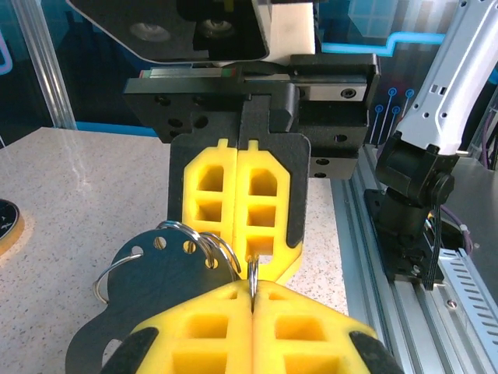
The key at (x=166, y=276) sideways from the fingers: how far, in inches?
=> left 1.2 in
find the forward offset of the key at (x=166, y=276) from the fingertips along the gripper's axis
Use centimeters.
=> approximately 1.5 cm
